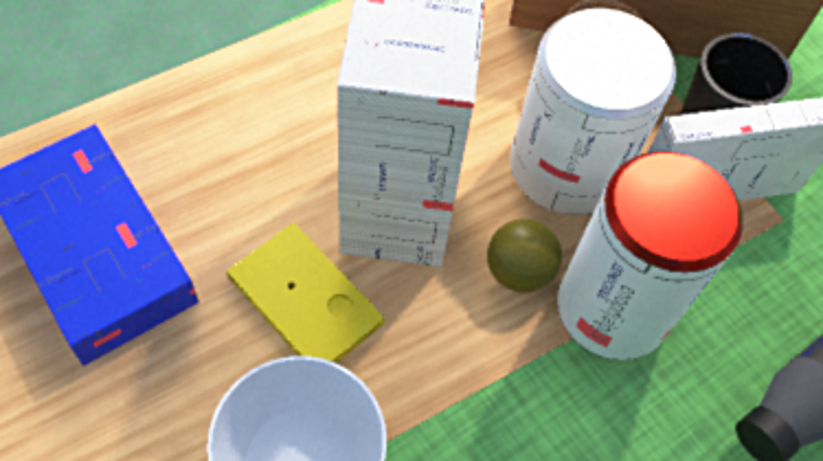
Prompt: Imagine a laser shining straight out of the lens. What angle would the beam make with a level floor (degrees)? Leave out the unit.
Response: 61

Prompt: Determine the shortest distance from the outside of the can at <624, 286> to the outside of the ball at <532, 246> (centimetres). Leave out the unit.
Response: 0.4

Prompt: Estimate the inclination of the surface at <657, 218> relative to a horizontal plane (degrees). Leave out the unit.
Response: 0

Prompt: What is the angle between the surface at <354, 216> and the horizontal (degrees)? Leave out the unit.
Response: 90

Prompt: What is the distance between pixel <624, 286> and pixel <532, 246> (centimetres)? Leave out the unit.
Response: 7.3

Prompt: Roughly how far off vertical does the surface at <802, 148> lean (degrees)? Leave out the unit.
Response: 0

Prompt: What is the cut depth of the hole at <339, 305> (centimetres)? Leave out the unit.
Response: 0.4

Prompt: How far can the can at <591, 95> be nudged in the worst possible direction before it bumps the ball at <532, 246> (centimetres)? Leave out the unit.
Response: 2.4

